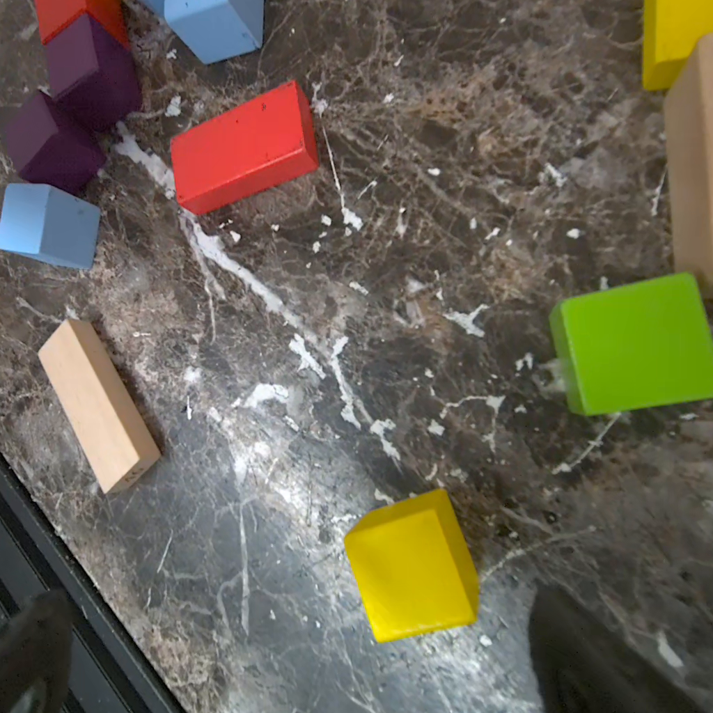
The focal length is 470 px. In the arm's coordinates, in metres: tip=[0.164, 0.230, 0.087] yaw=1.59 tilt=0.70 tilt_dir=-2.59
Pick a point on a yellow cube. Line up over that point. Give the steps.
Yellow cube: pixel (409, 558)
Going straight down, the gripper lands at: (364, 549)
Gap right in the picture ≈ 0.013 m
Gap up in the picture ≈ -0.001 m
Picture right, in the arm's axes = (cos(yaw), sin(yaw)) = (cos(1.59), sin(1.59)) = (-0.019, 1.000)
Picture up, in the arm's axes = (-sin(yaw), cos(yaw)) = (-1.000, -0.019)
Move = gap right × picture right + gap up × picture up = 0.013 × (-0.019, 1.000) + (-0.001) × (-1.000, -0.019) = (0.001, 0.013) m
New position = tip + move = (0.164, 0.230) + (0.001, 0.013) = (0.165, 0.243) m
Distance to move = √(0.001² + 0.013²) = 0.013 m
Already lined up (within 0.02 m)? 0.013 < 0.02, so yes
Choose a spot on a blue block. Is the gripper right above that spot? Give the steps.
Blue block: pixel (47, 221)
Going straight down, the gripper lands at: (364, 549)
Gap right in the picture ≈ -0.145 m
Gap up in the picture ≈ 0.115 m
Picture right, in the arm's axes = (cos(yaw), sin(yaw)) = (cos(1.59), sin(1.59)) = (-0.019, 1.000)
Picture up, in the arm's axes = (-sin(yaw), cos(yaw)) = (-1.000, -0.019)
Move = gap right × picture right + gap up × picture up = -0.145 × (-0.019, 1.000) + 0.115 × (-1.000, -0.019) = (-0.112, -0.147) m
New position = tip + move = (0.164, 0.230) + (-0.112, -0.147) = (0.052, 0.083) m
Distance to move = √((-0.112)² + (-0.147)²) = 0.185 m
Lined up (within 0.02 m)? 0.185 ≥ 0.02, so no
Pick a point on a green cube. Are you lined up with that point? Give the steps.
Green cube: pixel (632, 338)
Going straight down, the gripper lands at: (364, 549)
Gap right in the picture ≈ 0.070 m
Gap up in the picture ≈ 0.056 m
Picture right, in the arm's axes = (cos(yaw), sin(yaw)) = (cos(1.59), sin(1.59)) = (-0.019, 1.000)
Picture up, in the arm's axes = (-sin(yaw), cos(yaw)) = (-1.000, -0.019)
Move = gap right × picture right + gap up × picture up = 0.070 × (-0.019, 1.000) + 0.056 × (-1.000, -0.019) = (-0.057, 0.069) m
New position = tip + move = (0.164, 0.230) + (-0.057, 0.069) = (0.107, 0.299) m
Distance to move = √((-0.057)² + 0.069²) = 0.089 m
Lined up (within 0.02 m)? 0.089 ≥ 0.02, so no
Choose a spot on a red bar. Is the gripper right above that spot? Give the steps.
Red bar: pixel (252, 149)
Going straight down, the gripper lands at: (364, 549)
Gap right in the picture ≈ -0.047 m
Gap up in the picture ≈ 0.134 m
Picture right, in the arm's axes = (cos(yaw), sin(yaw)) = (cos(1.59), sin(1.59)) = (-0.019, 1.000)
Picture up, in the arm's axes = (-sin(yaw), cos(yaw)) = (-1.000, -0.019)
Move = gap right × picture right + gap up × picture up = -0.047 × (-0.019, 1.000) + 0.134 × (-1.000, -0.019) = (-0.133, -0.050) m
New position = tip + move = (0.164, 0.230) + (-0.133, -0.050) = (0.031, 0.180) m
Distance to move = √((-0.133)² + (-0.050)²) = 0.142 m
Lined up (within 0.02 m)? 0.142 ≥ 0.02, so no
